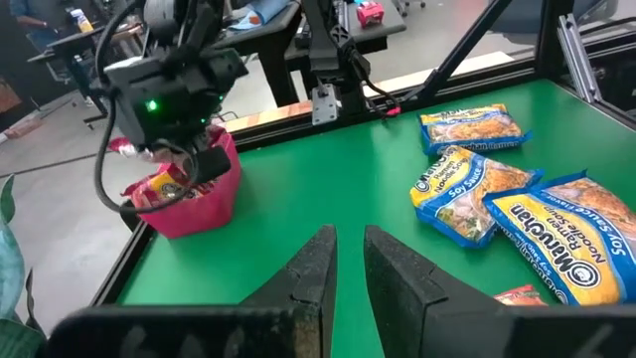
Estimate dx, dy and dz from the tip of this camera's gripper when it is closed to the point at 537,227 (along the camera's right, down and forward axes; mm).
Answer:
(198, 24, 198)

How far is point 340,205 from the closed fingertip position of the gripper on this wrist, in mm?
350

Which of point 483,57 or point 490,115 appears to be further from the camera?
point 483,57

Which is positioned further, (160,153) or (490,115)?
(490,115)

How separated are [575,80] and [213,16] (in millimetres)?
559

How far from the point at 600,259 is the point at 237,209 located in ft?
1.456

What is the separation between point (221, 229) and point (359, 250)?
220 mm

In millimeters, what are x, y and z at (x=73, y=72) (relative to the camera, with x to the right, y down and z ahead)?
(-2900, -1288, 3725)

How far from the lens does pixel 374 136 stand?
577 millimetres

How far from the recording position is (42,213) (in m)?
2.618

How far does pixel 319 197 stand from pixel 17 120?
6207mm

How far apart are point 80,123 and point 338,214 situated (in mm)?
5153

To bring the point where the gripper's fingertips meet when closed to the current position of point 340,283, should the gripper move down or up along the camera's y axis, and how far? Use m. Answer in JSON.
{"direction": "down", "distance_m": 0.093}

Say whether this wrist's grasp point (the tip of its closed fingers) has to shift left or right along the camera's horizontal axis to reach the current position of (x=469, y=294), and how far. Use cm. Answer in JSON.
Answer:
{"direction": "right", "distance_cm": 1.8}

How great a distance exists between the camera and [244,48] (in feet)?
3.101

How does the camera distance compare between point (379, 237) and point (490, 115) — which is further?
point (490, 115)

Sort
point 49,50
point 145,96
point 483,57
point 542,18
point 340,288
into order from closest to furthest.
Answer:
point 145,96
point 340,288
point 542,18
point 483,57
point 49,50

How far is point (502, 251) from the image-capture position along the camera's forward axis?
0.335 meters

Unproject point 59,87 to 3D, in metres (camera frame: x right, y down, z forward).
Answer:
(-4.056, -1.474, 4.932)

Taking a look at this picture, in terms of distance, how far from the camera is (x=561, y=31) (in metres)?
0.524

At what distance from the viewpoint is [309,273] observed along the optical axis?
7.0cm

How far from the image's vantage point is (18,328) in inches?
8.78

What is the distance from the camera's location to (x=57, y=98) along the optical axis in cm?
498.8

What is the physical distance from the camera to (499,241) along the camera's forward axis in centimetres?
34.5

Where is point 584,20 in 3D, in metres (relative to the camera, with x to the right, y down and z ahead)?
(1.338, -0.820, 1.615)

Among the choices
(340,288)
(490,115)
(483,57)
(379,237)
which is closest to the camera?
(379,237)

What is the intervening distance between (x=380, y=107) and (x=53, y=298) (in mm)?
2123
